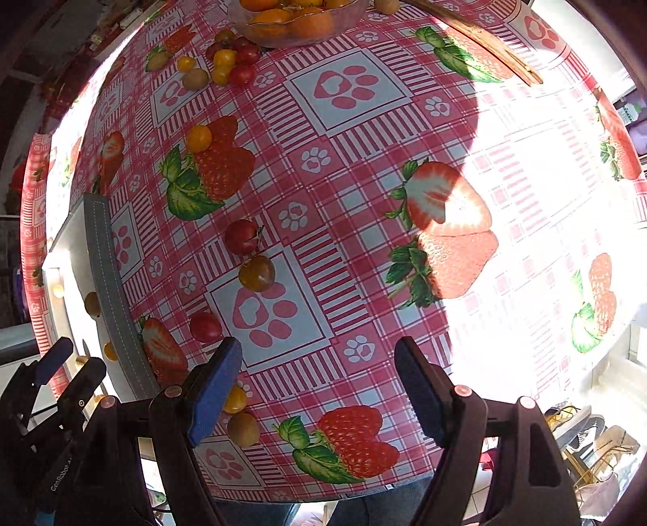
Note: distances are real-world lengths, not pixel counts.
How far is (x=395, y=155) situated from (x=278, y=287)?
11.4 cm

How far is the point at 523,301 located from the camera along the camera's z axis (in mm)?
127

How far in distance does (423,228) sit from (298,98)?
12.9 centimetres

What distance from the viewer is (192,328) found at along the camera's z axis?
16.0 cm

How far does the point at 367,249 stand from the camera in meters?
0.148

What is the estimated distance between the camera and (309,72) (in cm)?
14.6

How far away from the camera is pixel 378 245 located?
0.481 feet

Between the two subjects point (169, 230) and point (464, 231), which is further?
point (169, 230)

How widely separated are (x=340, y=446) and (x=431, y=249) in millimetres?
157

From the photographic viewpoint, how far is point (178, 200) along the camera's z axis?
0.173m

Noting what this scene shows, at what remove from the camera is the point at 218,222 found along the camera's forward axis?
6.54 inches

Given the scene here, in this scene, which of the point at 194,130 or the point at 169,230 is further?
the point at 169,230

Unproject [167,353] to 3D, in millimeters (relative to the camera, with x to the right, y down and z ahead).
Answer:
(-134, 69, 186)

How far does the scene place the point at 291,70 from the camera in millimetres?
148

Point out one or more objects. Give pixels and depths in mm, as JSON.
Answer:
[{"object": "fruit-strewn counter", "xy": [364, 170], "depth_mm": 145}, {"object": "red tomato", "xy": [242, 237], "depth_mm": 145}]

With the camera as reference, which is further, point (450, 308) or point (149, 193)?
point (149, 193)

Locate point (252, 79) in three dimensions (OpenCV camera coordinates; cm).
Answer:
(-5.4, -16.4, 15.5)

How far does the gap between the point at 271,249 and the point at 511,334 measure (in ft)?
0.579
